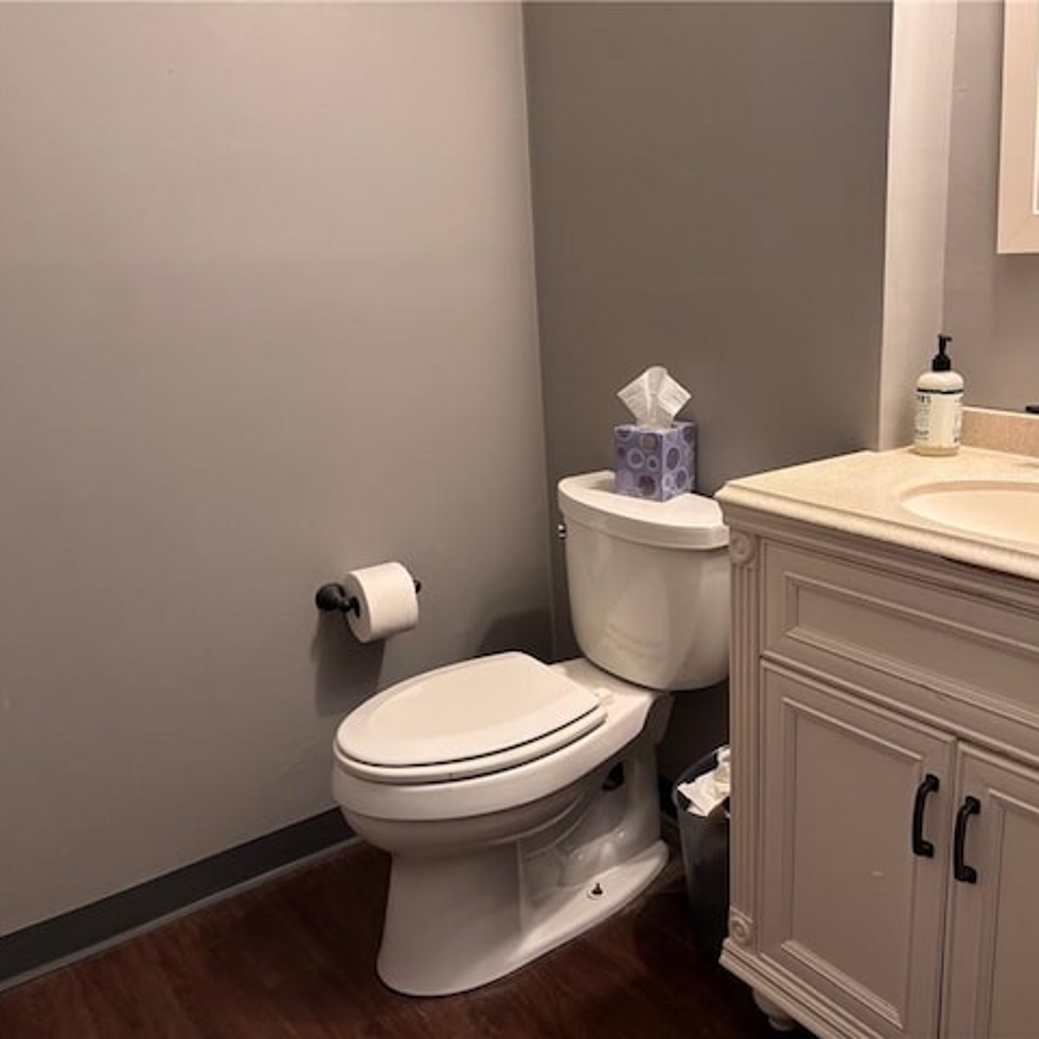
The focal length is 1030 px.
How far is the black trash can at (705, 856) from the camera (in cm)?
172.9
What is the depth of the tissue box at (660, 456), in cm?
187.8
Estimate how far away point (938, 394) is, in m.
1.569
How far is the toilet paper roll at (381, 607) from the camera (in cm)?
198.0
